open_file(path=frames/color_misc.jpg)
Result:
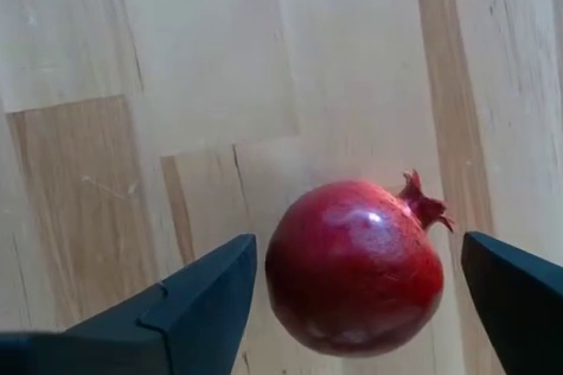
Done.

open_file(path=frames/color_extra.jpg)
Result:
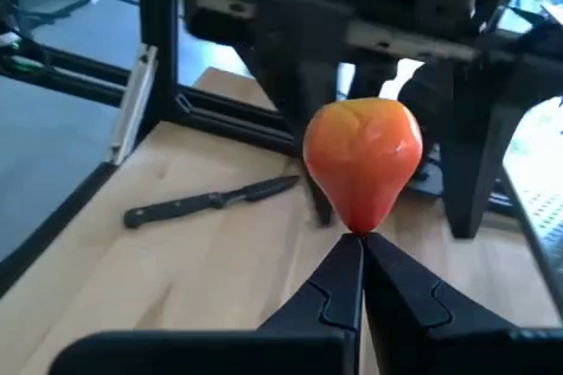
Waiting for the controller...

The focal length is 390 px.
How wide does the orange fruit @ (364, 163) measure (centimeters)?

3 cm

